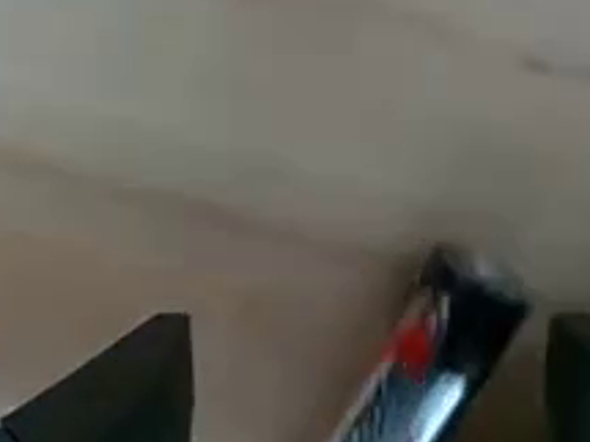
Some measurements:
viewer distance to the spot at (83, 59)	11.0 cm
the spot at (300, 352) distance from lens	12.4 cm
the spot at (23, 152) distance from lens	11.4 cm
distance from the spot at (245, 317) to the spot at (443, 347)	2.7 cm
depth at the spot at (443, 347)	11.3 cm
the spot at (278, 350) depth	12.4 cm
